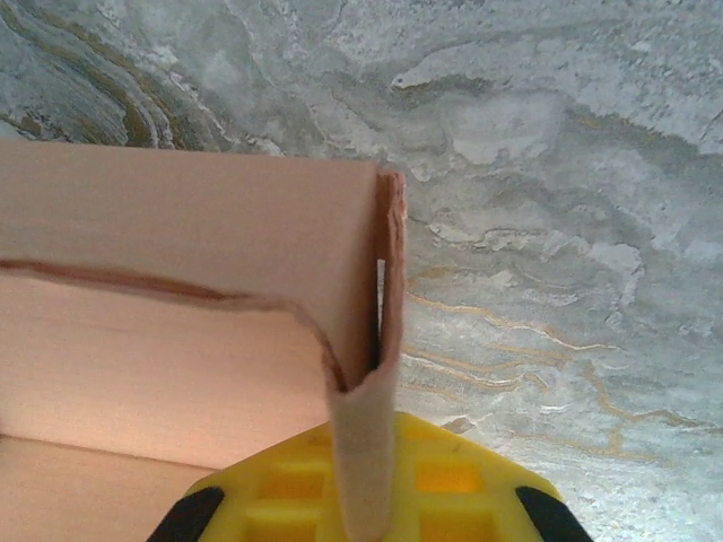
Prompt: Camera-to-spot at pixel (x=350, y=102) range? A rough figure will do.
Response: 104 millimetres

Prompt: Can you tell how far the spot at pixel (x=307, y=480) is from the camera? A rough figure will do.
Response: 72 millimetres

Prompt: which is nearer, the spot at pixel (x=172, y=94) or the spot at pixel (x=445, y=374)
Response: The spot at pixel (x=172, y=94)

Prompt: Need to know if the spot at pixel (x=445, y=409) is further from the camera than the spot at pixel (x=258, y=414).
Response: Yes

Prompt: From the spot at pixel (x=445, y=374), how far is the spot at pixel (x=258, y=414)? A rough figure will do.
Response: 55 millimetres

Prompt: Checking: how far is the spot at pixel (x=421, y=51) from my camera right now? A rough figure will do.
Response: 97 millimetres

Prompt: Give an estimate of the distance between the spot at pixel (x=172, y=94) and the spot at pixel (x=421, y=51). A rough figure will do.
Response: 62 millimetres

